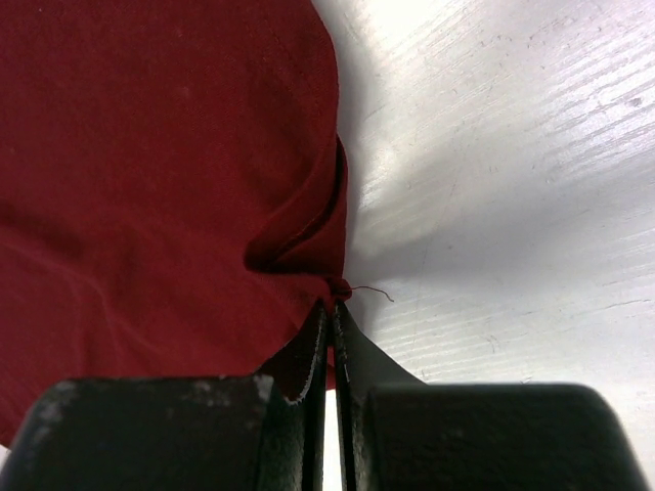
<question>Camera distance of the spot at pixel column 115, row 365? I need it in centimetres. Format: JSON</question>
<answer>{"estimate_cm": 25.1}</answer>
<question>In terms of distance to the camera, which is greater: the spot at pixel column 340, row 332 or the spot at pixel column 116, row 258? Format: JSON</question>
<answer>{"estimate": "spot at pixel column 116, row 258"}</answer>
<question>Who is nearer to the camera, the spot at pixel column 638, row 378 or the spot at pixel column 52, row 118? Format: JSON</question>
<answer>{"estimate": "spot at pixel column 638, row 378"}</answer>
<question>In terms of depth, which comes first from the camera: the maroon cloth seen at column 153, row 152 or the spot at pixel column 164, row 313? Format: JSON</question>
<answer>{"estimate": "maroon cloth seen at column 153, row 152"}</answer>
